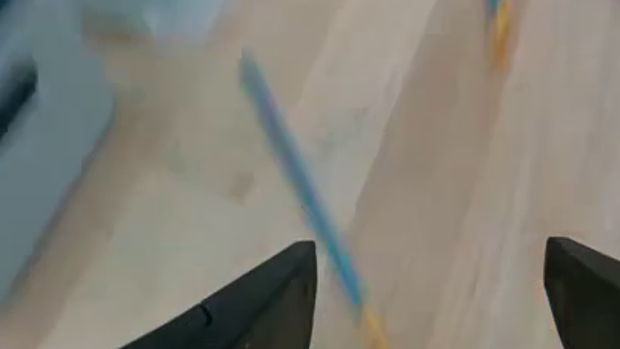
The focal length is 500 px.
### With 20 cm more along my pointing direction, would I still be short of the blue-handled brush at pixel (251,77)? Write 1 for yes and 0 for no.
0

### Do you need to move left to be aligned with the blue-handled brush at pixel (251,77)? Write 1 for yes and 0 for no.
1

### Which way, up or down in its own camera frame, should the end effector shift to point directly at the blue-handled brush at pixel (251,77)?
Up.

